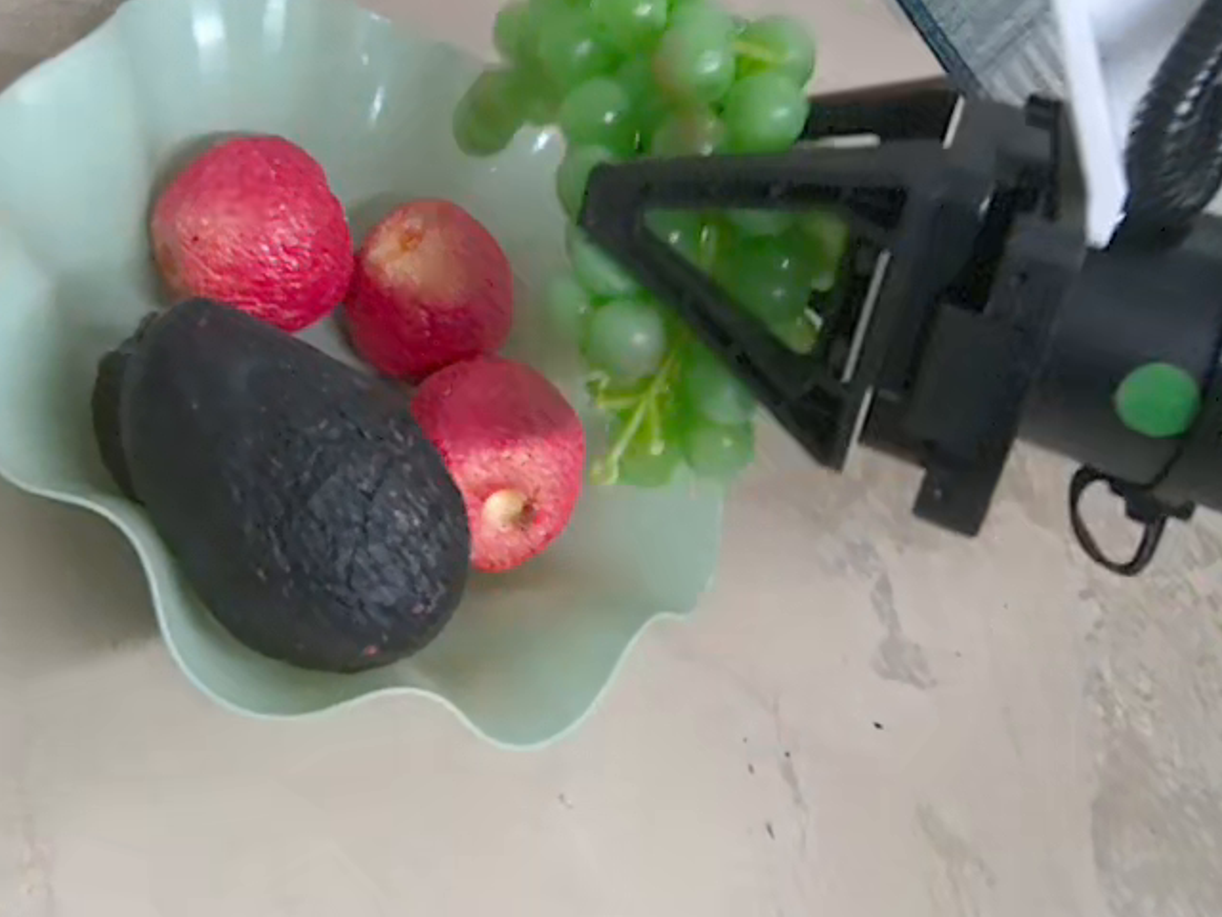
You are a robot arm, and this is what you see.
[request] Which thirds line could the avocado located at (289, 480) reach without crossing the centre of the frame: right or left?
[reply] Left
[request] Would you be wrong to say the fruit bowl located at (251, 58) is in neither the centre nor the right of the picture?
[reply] No
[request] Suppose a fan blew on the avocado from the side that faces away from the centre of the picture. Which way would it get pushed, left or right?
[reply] Right
